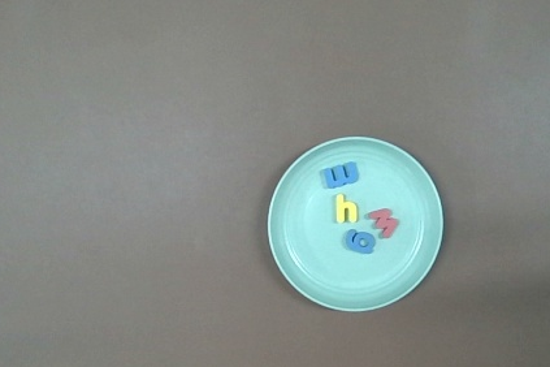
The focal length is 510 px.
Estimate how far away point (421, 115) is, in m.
0.582
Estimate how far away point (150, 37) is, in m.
0.583
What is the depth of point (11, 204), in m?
0.616
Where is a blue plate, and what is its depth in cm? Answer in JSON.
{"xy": [355, 220], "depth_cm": 59.4}
